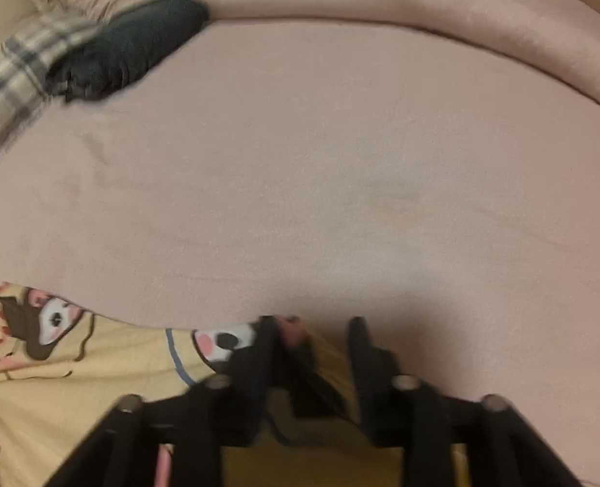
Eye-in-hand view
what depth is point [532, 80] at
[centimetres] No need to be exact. 22 cm
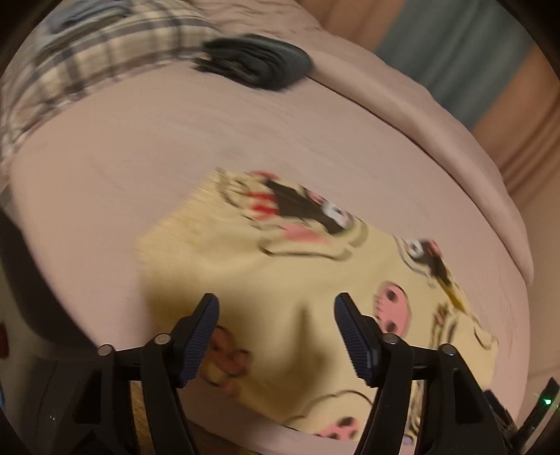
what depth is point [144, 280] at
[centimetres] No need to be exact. 13 cm
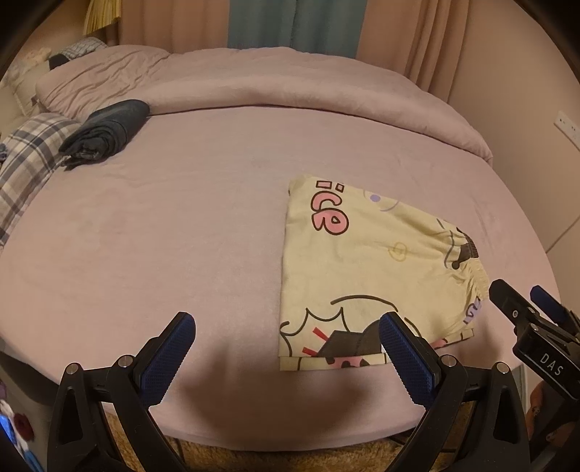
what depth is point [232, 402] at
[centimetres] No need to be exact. 15 cm
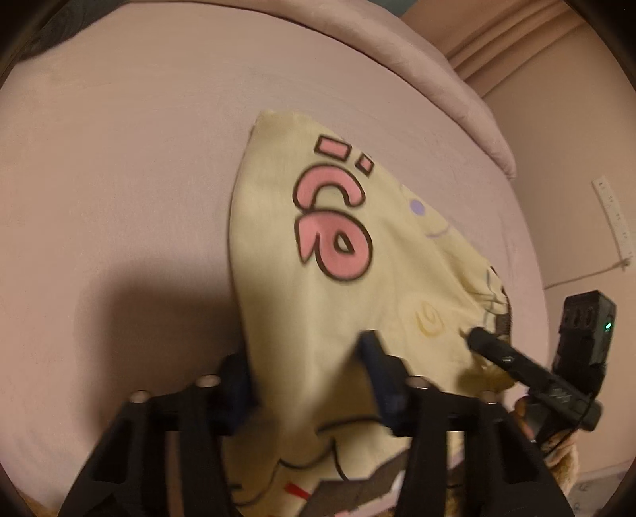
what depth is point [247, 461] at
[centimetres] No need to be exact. 8 cm
